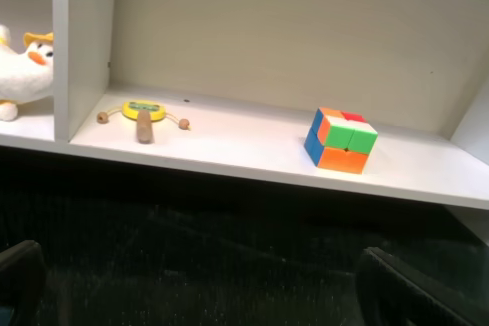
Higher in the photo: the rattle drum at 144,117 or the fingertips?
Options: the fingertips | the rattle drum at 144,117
the rattle drum at 144,117
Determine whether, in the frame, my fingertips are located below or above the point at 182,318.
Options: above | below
above
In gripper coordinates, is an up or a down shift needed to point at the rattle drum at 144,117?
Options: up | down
down
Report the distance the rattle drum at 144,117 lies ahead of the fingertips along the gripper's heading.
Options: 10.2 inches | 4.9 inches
10.2 inches
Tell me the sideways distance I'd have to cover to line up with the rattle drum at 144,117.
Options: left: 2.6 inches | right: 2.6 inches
left: 2.6 inches
